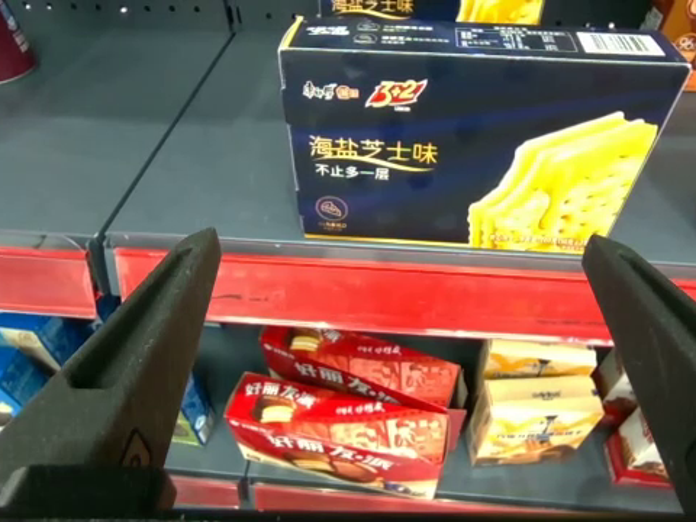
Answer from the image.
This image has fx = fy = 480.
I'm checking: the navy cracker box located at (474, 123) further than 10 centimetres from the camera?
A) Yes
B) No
A
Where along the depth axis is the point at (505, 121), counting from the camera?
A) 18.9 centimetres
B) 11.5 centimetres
A
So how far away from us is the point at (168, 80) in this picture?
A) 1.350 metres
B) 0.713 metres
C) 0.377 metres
C
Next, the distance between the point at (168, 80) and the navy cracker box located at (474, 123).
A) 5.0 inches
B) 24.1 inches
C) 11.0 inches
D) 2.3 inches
C
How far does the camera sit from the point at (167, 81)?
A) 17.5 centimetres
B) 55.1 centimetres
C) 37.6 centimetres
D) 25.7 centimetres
C
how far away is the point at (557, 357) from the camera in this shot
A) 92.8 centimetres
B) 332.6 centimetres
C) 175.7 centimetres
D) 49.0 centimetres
D
